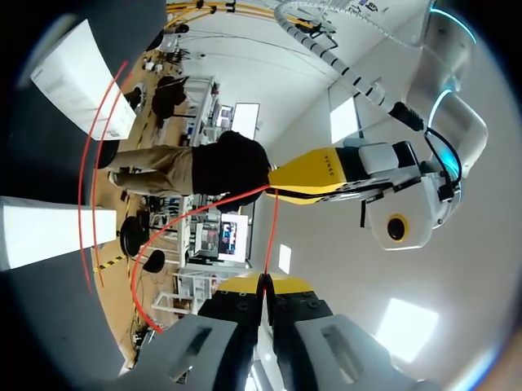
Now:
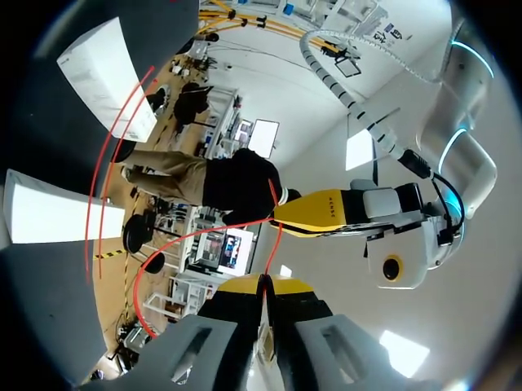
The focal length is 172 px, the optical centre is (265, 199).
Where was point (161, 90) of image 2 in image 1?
[137, 88]
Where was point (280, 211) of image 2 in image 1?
[274, 176]
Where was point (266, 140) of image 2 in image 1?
[248, 123]
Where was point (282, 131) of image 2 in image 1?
[263, 112]
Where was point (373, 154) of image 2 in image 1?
[358, 124]
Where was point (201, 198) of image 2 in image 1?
[191, 185]
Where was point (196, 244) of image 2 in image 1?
[193, 237]
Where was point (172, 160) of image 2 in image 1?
[157, 154]
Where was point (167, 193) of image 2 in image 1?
[157, 188]
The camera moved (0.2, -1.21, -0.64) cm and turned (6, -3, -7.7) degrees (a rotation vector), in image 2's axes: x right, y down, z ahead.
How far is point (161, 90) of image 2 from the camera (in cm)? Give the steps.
Match in image 1: (137, 88)
Lens distortion: too large to triangulate
Depth ≈ 135.4 cm
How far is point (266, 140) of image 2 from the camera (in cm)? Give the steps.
Match in image 1: (248, 123)
Lens distortion: too large to triangulate
Depth ≈ 239.7 cm
